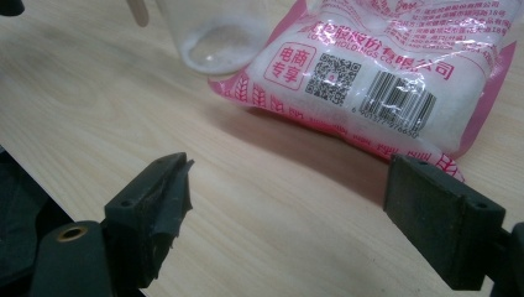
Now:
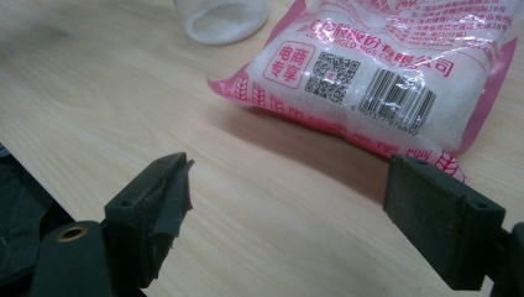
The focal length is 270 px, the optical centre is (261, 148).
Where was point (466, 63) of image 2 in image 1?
[466, 67]
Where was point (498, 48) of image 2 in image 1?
[497, 52]
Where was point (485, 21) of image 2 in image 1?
[484, 25]
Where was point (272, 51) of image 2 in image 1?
[273, 52]
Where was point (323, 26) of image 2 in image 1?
[324, 28]
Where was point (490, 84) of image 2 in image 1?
[489, 87]
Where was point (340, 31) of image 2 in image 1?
[341, 33]
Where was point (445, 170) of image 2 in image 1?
[445, 171]
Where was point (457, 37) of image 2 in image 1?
[457, 41]
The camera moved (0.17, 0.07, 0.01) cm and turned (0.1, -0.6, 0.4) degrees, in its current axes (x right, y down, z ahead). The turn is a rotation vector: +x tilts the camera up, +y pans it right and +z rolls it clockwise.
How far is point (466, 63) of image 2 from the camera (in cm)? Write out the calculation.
In image 1: (466, 67)
Lens distortion: small
With the camera's turn undone = (466, 67) rotated by (-0.1, 0.6, -0.4) degrees = (470, 65)
Shift in x = 470 − 466 = 4 px, too small to triangulate
Depth by eye ≈ 12.0 cm
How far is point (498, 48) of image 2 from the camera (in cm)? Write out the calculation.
In image 1: (497, 52)
Lens distortion: small
With the camera's turn undone = (497, 52) rotated by (-0.1, 0.6, -0.4) degrees = (501, 50)
Shift in x = 501 − 498 = 3 px, too small to triangulate
Depth by eye ≈ 12.9 cm
